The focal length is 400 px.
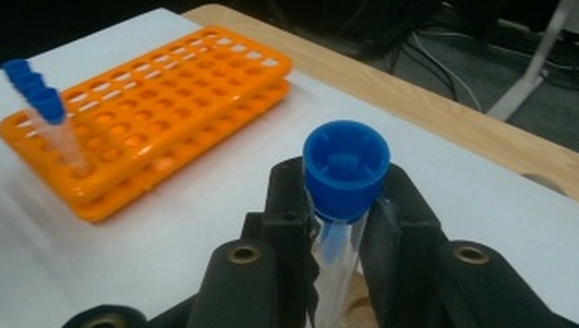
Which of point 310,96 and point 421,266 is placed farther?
point 310,96

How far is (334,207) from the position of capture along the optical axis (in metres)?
0.08

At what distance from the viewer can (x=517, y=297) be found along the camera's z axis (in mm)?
58

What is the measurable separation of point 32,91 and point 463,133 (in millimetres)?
392

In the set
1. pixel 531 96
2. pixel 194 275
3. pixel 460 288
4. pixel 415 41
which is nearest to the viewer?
pixel 460 288

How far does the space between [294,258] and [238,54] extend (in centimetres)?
36.7

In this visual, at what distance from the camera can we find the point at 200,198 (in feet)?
1.10

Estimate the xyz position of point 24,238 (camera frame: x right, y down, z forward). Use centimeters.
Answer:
(-20.2, 5.7, 30.6)

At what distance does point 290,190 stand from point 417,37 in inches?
78.39

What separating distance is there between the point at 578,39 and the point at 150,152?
6.812ft

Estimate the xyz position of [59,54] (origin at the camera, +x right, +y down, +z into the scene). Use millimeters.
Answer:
(-288, -138, 505)

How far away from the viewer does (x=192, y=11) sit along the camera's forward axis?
0.64 m

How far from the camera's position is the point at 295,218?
7.5 cm

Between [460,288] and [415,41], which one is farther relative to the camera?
[415,41]

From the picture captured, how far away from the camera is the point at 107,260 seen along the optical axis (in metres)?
0.29

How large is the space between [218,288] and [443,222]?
29.2 centimetres

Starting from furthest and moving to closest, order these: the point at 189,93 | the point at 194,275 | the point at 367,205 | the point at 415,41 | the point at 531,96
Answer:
the point at 415,41 > the point at 531,96 > the point at 189,93 > the point at 194,275 > the point at 367,205

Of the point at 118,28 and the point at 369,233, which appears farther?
the point at 118,28

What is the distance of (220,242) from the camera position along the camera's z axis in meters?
0.30

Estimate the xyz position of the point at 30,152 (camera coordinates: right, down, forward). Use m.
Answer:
(-0.196, -0.009, 0.304)

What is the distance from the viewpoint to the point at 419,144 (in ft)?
1.27

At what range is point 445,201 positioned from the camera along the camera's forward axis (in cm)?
33.4

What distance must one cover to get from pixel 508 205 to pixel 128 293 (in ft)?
1.00
